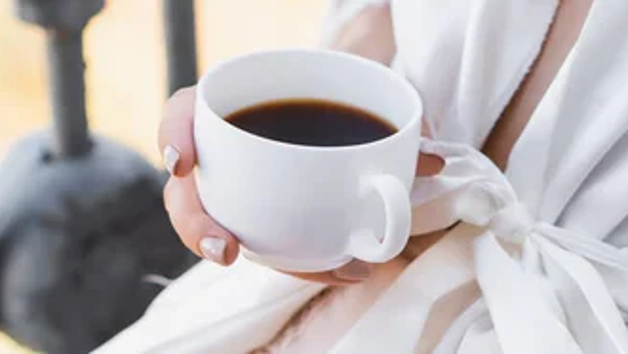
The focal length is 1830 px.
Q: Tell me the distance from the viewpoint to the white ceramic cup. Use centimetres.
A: Around 65 cm
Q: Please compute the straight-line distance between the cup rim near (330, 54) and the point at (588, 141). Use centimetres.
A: Around 12 cm
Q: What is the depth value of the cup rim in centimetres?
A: Around 71 cm
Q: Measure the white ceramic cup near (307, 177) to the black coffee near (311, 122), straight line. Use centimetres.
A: Around 5 cm
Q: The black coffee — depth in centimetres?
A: Around 70 cm
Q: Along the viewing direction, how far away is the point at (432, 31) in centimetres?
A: Around 81 cm
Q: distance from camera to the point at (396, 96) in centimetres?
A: Around 70 cm
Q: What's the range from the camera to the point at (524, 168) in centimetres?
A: Around 78 cm
